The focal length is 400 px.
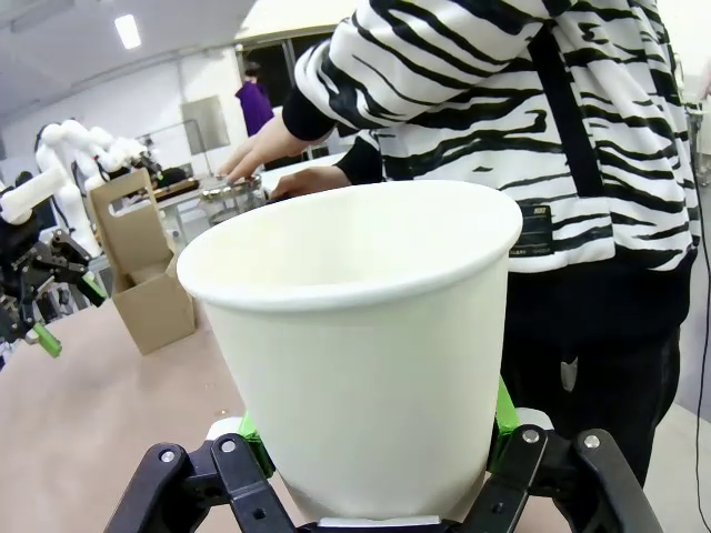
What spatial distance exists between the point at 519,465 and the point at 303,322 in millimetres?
63

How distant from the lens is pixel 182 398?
0.38 metres

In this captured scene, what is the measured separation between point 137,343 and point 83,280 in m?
0.11

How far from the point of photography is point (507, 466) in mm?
84

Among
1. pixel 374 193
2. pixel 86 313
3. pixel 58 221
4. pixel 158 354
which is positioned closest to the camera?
pixel 374 193

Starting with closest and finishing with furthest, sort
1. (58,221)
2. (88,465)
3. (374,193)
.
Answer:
1. (374,193)
2. (88,465)
3. (58,221)

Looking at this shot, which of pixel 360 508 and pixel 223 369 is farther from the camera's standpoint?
pixel 223 369

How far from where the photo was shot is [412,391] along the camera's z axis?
0.233ft

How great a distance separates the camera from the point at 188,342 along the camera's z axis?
48.8 cm

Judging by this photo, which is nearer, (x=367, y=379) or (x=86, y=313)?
(x=367, y=379)

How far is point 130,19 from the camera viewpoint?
10.083 feet

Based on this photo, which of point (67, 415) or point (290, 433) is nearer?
point (290, 433)

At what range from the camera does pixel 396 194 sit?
0.422ft

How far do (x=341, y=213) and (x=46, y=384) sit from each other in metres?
0.56

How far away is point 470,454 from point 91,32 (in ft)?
15.32

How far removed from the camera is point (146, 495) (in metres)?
0.07

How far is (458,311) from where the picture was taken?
6.7cm

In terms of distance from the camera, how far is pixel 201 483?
0.09 metres

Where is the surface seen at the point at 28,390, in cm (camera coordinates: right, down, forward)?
(-48.4, 16.9, 42.6)

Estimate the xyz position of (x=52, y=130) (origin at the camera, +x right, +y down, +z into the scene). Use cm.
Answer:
(-157.0, -73.2, 153.4)

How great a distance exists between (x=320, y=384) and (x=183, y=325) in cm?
47.4

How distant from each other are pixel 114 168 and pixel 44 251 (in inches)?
74.91

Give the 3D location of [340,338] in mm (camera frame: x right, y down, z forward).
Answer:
(-3, 10, 64)
